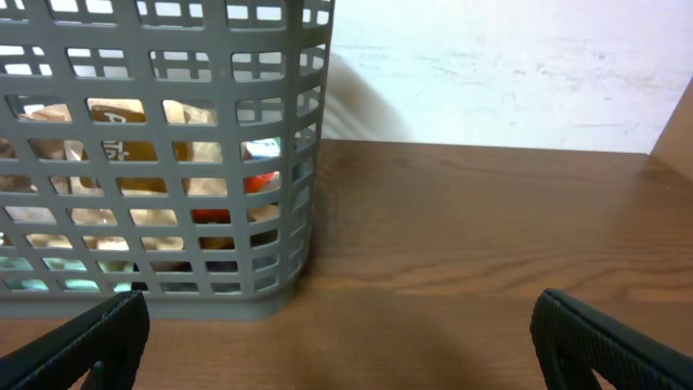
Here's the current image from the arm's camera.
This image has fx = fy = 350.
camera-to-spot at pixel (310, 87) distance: 19.2 cm.
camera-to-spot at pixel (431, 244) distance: 39.0 cm.
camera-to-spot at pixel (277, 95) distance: 17.7 cm.
